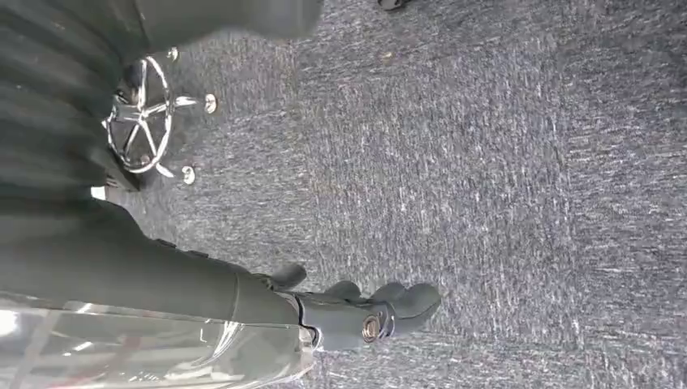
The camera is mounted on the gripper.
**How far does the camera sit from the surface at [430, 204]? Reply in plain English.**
About 25.7 inches from the camera.

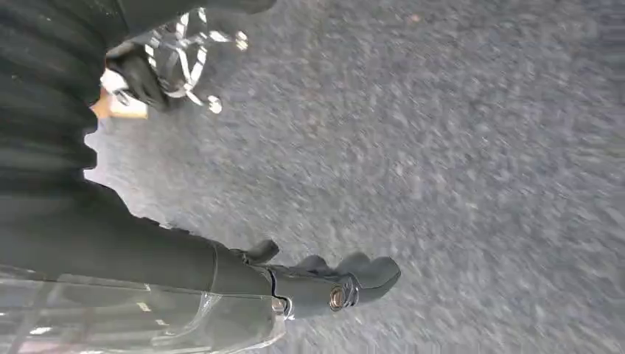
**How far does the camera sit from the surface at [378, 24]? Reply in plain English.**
About 25.4 inches from the camera.

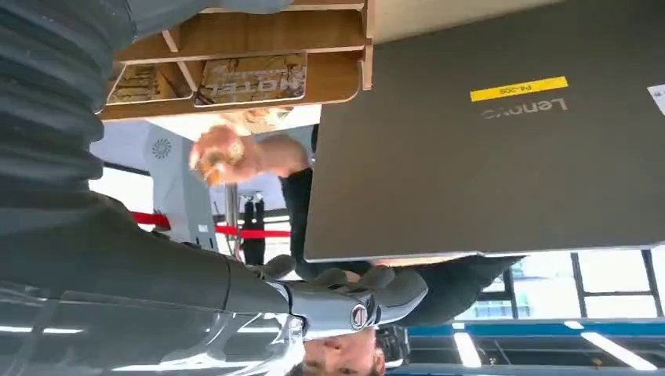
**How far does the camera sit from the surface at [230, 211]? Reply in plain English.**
About 78.5 inches from the camera.

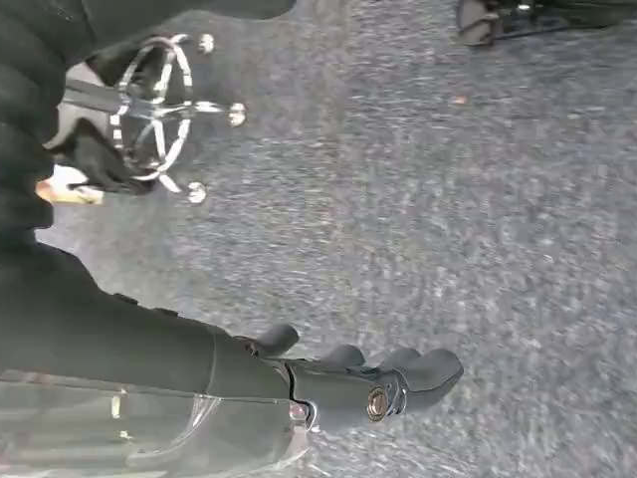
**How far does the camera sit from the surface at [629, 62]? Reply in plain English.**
About 19.8 inches from the camera.

